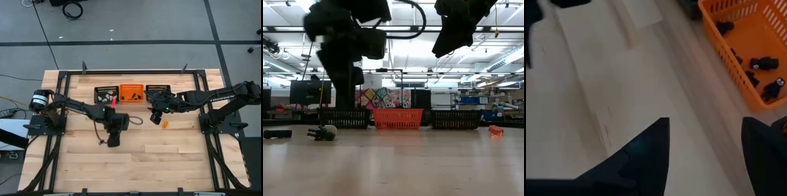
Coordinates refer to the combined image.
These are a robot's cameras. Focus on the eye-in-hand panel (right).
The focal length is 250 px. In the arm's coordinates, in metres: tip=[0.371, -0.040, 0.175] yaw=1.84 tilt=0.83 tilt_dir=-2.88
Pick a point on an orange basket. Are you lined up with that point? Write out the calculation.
Orange basket: at (770, 36)
Spot straight below the gripper: (688, 178)
Gap right in the picture: about 0.117 m
Gap up in the picture: about 0.187 m
Picture right, in the arm's axes = (cos(yaw), sin(yaw)) = (cos(1.84), sin(1.84)) = (-0.266, 0.964)
Picture up, in the arm's axes = (-sin(yaw), cos(yaw)) = (-0.964, -0.266)
Move = gap right * picture right + gap up * picture up = 0.117 * (-0.266, 0.964) + 0.187 * (-0.964, -0.266) = (-0.211, 0.063) m
Goal = tip + move = (0.371, -0.040) + (-0.211, 0.063) = (0.160, 0.023) m
Length of the move = sqrt((-0.211)^2 + 0.063^2) = 0.220 m
Lined up (within 0.02 m)? 0.220 >= 0.02, so no
